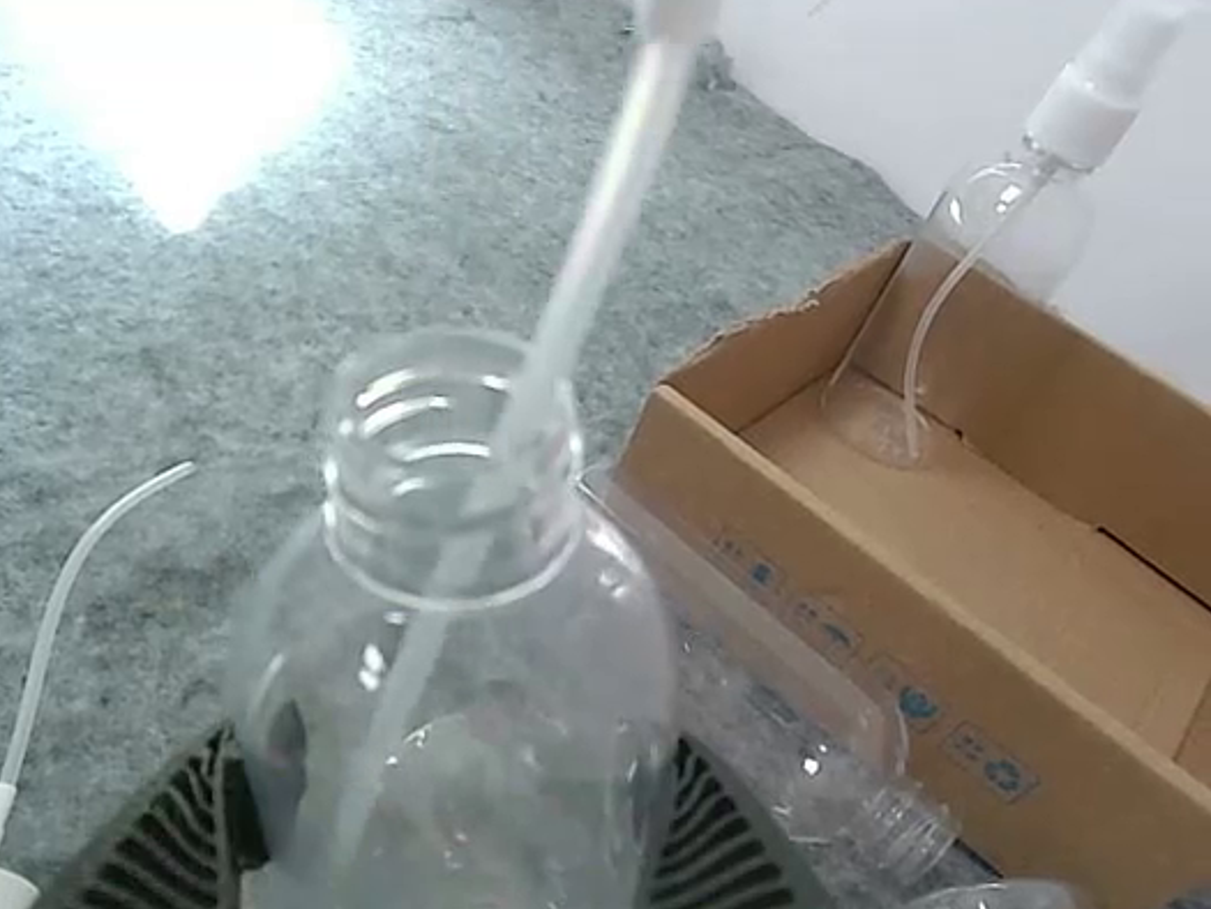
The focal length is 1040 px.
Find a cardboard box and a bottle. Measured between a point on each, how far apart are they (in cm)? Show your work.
Cardboard box: at (1011, 591), depth: about 30.1 cm
Bottle: at (1016, 218), depth: about 28.9 cm
Offset across the image: about 10.4 cm
Depth offset = 30.1 - 28.9 = 1.2 cm
Distance = sqrt(offset across the image^2 + depth offset^2) = sqrt(10.4^2 + 1.2^2) = 10.5 cm
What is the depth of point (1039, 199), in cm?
28.3
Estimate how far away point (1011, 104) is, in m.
0.433
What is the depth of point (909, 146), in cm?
46.5
